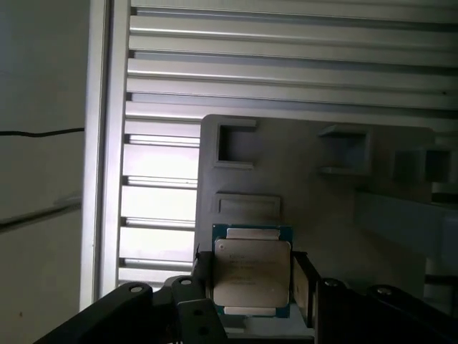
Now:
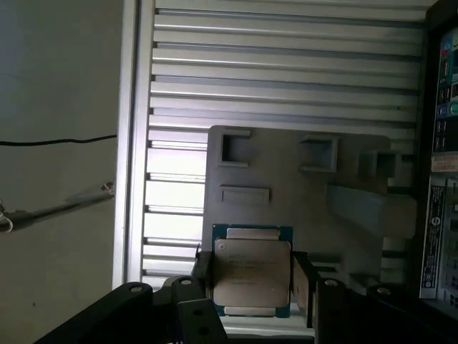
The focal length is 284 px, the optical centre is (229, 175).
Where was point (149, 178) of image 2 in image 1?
[127, 183]
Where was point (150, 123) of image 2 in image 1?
[127, 112]
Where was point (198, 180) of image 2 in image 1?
[189, 185]
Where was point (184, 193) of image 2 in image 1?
[171, 202]
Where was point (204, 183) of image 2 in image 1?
[196, 188]
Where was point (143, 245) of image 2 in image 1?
[119, 268]
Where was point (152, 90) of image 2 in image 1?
[129, 70]
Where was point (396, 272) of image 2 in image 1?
[440, 302]
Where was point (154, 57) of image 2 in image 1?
[132, 28]
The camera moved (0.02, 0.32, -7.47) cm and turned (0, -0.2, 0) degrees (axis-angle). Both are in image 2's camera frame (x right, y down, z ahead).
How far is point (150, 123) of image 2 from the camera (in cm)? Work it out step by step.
Match in image 1: (127, 112)
Lens distortion: small
Corrected for the turn = (127, 112) rotated by (0, 0.2, 0) degrees = (128, 112)
Shift in x = 128 - 150 = -22 px
Pixels from centre = 128 - 229 = -101 px
Depth = (focal length * move right - pixels from centre * move ahead) / shift = (284 * 0.02 - (-101) * (-7.47)) / (-22) = (5.68 - 754.47) / (-22) = -748.79 / (-22) = 34.0 cm
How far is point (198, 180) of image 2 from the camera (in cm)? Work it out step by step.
Match in image 1: (189, 185)
Lens distortion: small
Corrected for the turn = (189, 185) rotated by (0, 0.2, 0) degrees = (190, 185)
Shift in x = 190 - 198 = -8 px, too small to triangulate
Estimated depth ~ 34.4 cm
